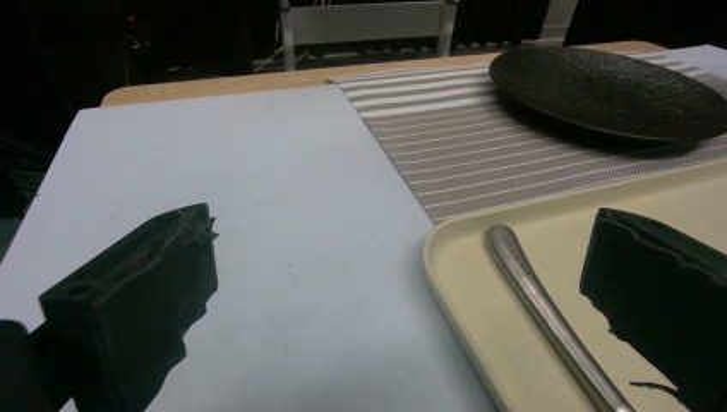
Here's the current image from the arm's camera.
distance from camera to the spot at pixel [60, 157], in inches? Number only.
10.8

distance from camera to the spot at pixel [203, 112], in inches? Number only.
13.1

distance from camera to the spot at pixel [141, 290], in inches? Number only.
2.5

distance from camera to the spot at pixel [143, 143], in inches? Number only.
11.5

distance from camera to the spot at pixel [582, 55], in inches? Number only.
16.5

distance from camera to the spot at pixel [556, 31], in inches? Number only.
100.1

